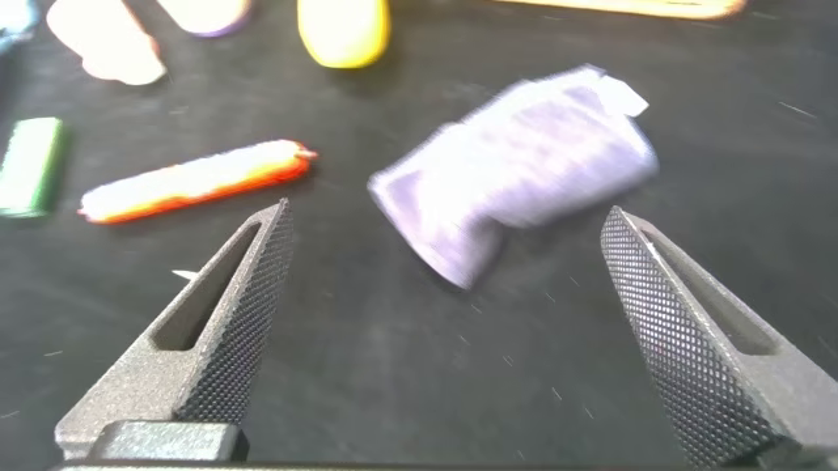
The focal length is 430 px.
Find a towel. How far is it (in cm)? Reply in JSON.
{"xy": [525, 165], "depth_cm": 25.6}
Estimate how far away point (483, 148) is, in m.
0.266
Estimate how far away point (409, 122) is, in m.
0.321
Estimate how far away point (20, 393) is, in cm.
29.5
